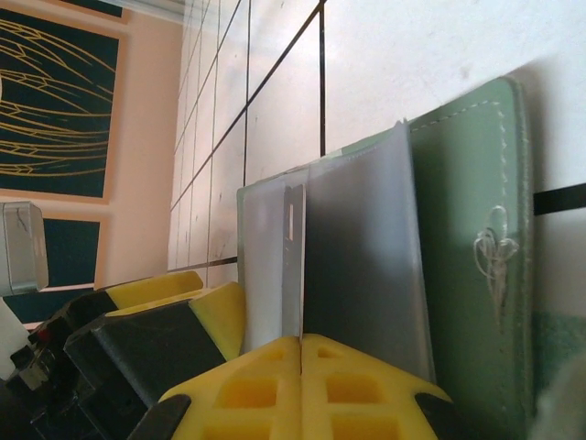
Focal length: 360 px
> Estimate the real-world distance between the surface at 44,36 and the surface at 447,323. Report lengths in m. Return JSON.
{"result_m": 0.806}
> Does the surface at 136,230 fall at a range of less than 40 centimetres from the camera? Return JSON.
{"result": false}
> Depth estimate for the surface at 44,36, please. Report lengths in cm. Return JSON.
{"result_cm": 63.0}
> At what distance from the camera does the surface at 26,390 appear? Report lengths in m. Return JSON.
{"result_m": 0.144}
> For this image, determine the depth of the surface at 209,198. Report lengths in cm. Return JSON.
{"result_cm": 32.4}
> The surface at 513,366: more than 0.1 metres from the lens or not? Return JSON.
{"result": false}
